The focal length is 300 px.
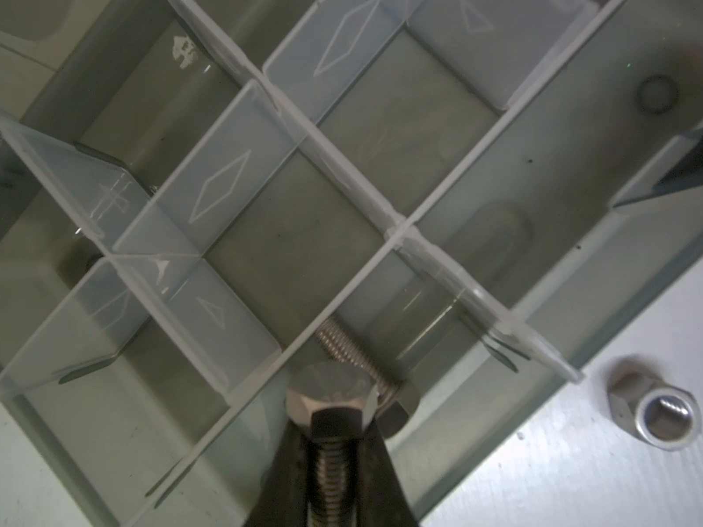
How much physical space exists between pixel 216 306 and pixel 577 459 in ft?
0.556

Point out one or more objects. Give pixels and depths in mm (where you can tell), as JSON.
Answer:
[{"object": "pale divider", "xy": [346, 293], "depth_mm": 85}, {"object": "silver screw", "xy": [331, 405]}]

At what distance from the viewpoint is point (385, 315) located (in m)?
0.140

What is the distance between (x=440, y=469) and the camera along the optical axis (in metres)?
0.099

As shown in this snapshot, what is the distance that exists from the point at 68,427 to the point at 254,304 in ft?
0.277

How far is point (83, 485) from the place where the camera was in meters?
0.103

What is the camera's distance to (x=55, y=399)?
114mm

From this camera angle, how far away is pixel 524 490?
0.452ft

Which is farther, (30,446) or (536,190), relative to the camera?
(30,446)

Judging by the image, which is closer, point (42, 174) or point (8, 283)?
point (42, 174)

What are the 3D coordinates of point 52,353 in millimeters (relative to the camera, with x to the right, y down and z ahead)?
(-114, 32, 105)

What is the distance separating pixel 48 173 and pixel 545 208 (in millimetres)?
193

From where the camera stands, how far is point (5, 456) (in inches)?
6.17

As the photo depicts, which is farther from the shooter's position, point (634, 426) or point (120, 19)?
point (634, 426)

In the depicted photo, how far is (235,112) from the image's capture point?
0.295ft

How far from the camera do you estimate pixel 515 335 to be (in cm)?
9.2

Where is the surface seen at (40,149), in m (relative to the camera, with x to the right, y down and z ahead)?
(-0.113, -0.039, 0.099)

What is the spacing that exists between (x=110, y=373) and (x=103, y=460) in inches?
1.65
